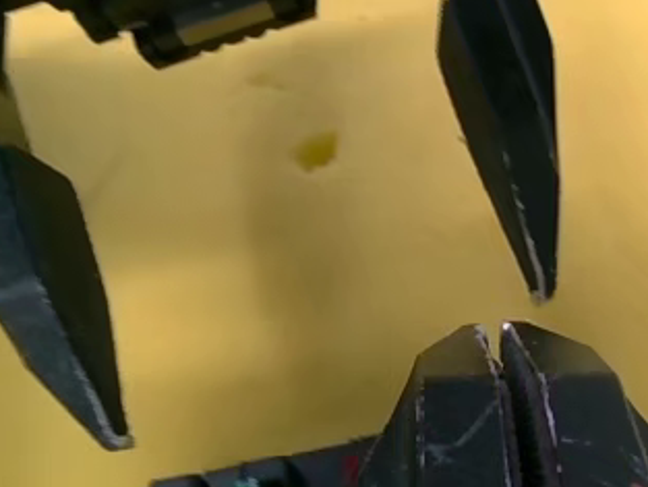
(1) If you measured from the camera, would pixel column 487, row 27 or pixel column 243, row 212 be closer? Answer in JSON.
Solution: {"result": "pixel column 487, row 27"}
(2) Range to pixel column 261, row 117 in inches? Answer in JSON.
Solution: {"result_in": 8.9}
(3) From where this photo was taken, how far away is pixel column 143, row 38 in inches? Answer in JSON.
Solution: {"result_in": 6.8}
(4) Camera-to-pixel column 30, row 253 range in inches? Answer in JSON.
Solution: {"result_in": 5.3}
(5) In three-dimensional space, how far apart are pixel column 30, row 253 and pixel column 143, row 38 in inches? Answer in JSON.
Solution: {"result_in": 2.3}
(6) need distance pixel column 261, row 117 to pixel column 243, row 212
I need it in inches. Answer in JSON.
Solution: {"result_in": 1.3}
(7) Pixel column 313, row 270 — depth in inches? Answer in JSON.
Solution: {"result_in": 7.5}
